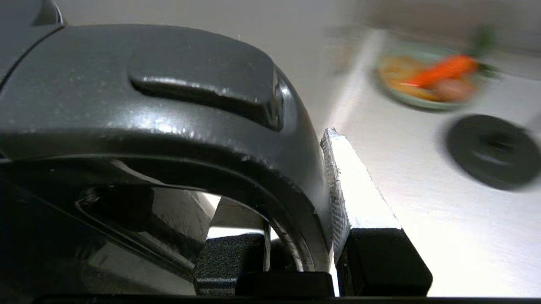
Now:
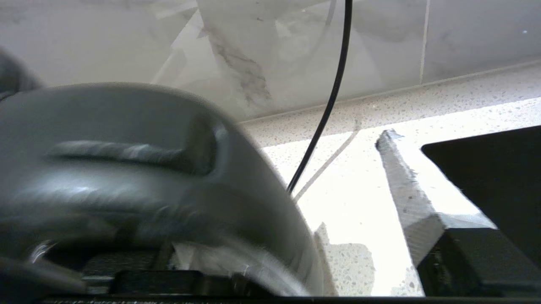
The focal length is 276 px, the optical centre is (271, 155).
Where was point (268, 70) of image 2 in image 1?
[355, 21]
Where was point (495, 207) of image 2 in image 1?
[484, 139]
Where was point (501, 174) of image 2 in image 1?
[489, 123]
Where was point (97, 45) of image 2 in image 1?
out of view
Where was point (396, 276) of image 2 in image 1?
[425, 166]
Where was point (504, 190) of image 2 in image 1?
[490, 132]
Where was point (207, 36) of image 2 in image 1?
out of view
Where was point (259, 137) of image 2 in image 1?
[326, 72]
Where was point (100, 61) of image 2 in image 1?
out of view
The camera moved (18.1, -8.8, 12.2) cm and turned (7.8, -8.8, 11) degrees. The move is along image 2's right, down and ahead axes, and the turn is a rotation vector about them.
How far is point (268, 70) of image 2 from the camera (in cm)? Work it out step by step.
In image 1: (355, 21)
Lens distortion: small
With the camera's turn undone = (355, 21) rotated by (-7.8, 8.8, -11) degrees = (373, 42)
Parallax in x = 373 − 268 = 105 px
Pixels from centre = 373 − 271 = 102 px
Depth = (focal length × move right − pixels from centre × move ahead) ÷ parallax = (276 × 18.1 − 102 × 12.2) ÷ 105 = (4995.6 − 1244.4) ÷ 105 = 3751.2 ÷ 105 = 35.7 cm
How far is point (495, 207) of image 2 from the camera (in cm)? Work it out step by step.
In image 1: (484, 139)
Lens distortion: small
With the camera's turn undone = (484, 139) rotated by (-7.8, 8.8, -11) degrees = (554, 127)
Parallax in y = 127 − 207 = -80 px
Pixels from centre = 127 − 155 = -28 px
Depth = (focal length × move down − pixels from centre × move ahead) ÷ parallax = (276 × (-8.8) − (-28) × 12.2) ÷ (-80) = (-2428.8 − (-341.6)) ÷ (-80) = -2087.2 ÷ (-80) = 26.1 cm
